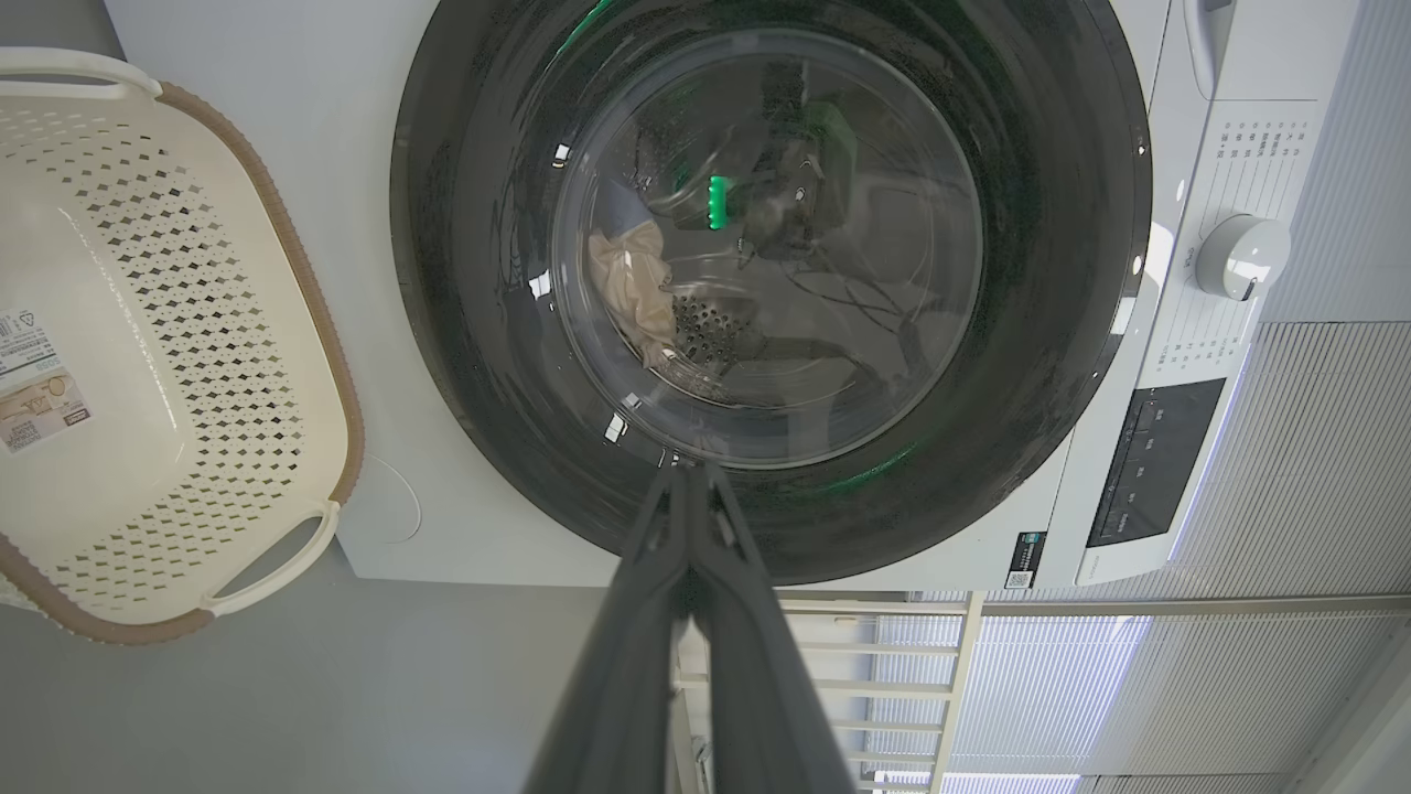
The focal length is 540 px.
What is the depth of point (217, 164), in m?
0.34
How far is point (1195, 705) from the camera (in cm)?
119.7
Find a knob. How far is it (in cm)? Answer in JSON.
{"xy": [1241, 260], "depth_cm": 31.9}
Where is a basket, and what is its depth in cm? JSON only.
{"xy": [183, 426], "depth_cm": 41.3}
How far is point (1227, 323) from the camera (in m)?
0.35
